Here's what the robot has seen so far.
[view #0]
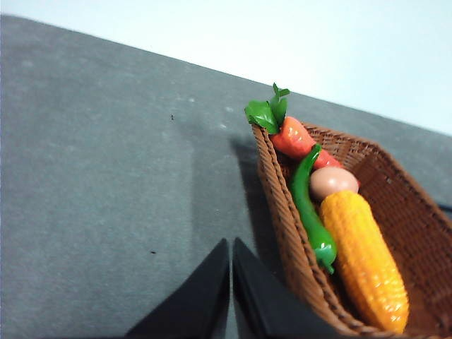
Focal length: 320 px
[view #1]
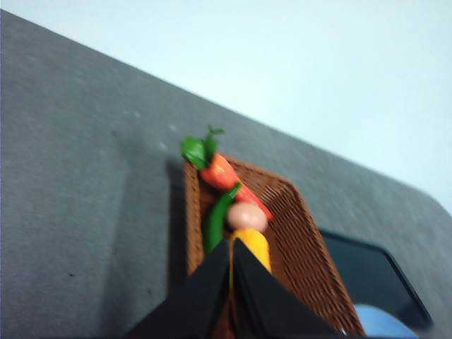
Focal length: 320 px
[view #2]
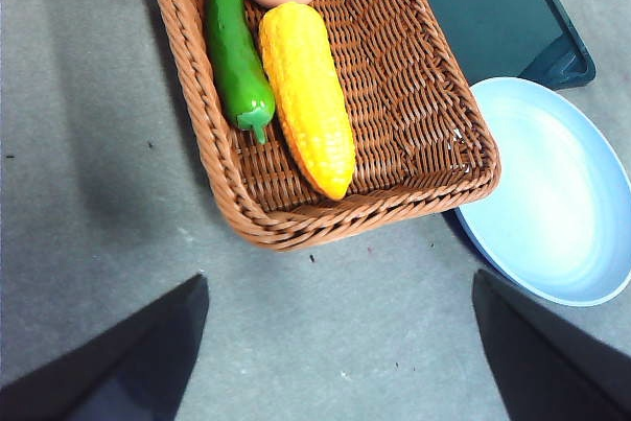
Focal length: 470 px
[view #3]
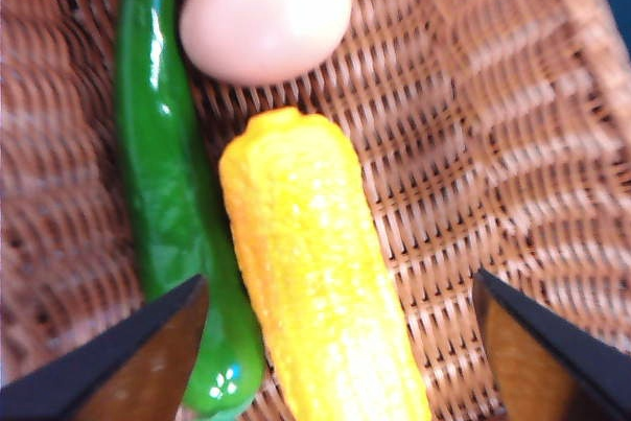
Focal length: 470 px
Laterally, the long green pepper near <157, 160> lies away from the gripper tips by 62 millimeters to the left.
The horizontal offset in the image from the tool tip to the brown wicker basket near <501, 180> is 66 millimeters to the right.
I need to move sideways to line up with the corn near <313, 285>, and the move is 9 millimeters to the left.
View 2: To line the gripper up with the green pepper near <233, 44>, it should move 72 millimeters to the left and 40 millimeters up.
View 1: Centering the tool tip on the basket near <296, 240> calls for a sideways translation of 91 millimeters to the right.
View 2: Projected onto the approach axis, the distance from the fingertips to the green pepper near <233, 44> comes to 213 millimeters.
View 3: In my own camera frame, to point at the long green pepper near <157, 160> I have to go up.
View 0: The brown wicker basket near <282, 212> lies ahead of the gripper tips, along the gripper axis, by 125 millimeters.
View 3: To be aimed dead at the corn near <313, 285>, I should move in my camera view down.
